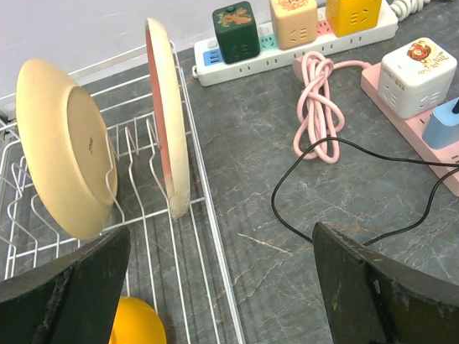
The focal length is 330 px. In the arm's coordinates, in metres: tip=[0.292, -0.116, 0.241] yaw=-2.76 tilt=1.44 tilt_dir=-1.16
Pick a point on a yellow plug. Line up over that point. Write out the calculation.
Yellow plug: at (352, 11)
Where the gripper would land: (272, 323)
Error right in the image ≈ 0.143 m
Error up in the image ≈ 0.375 m
Image right, in the arm's axes = (cos(yaw), sin(yaw)) = (cos(-2.76), sin(-2.76)) = (-0.928, -0.372)
Image up, in the arm's axes = (-sin(yaw), cos(yaw)) = (0.372, -0.928)
Move = error right × image right + error up × image up = 0.143 × (-0.928, -0.372) + 0.375 × (0.372, -0.928) = (0.007, -0.401) m
Goal = tip + move = (0.292, -0.116) + (0.007, -0.401) = (0.299, -0.517) m
Length of the move = √(0.007² + (-0.401)²) = 0.401 m
Lined up already (within 0.02 m)? 0.401 ≥ 0.02, so no
